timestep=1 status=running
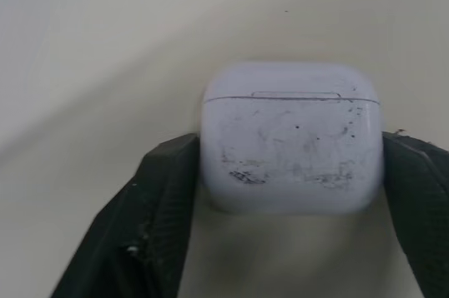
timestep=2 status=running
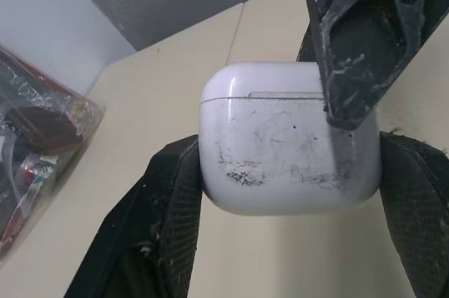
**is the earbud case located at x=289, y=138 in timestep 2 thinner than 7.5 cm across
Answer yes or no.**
yes

